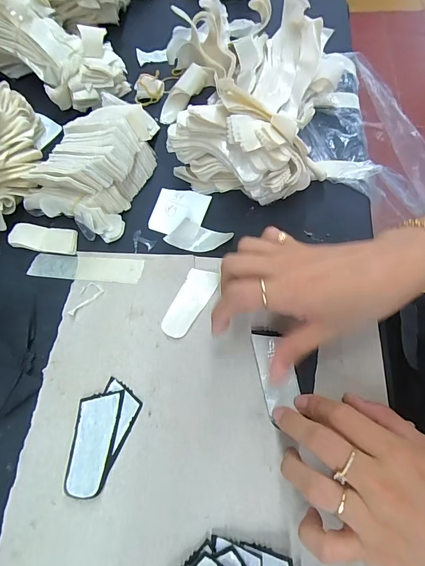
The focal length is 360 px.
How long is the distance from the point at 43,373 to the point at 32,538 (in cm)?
11.2

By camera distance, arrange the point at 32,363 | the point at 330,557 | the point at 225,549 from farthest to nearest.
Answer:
the point at 32,363 > the point at 225,549 > the point at 330,557

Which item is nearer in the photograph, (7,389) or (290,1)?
(7,389)

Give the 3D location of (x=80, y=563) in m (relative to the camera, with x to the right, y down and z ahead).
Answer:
(-0.088, 0.187, 0.237)

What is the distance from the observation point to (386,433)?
0.707 feet

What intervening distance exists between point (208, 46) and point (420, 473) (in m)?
0.479

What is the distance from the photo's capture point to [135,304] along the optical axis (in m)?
0.315

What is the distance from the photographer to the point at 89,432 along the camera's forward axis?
0.267 metres

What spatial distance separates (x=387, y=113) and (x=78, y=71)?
375mm

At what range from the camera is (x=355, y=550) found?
20.3cm

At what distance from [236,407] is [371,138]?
41.9 cm

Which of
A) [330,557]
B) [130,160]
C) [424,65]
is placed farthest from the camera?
[424,65]

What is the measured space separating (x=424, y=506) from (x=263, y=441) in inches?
4.15

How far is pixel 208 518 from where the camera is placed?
0.245 m

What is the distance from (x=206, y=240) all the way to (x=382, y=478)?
0.230m

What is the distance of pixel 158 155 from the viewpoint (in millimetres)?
392

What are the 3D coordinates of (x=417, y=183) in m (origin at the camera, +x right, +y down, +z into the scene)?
(0.282, -0.137, 0.490)

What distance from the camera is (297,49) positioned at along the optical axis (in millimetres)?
361

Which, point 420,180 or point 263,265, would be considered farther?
point 420,180

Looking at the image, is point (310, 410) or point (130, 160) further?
point (130, 160)

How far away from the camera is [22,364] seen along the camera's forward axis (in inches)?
11.33

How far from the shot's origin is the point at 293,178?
317mm

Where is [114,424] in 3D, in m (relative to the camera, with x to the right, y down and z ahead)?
(-0.075, 0.107, 0.269)
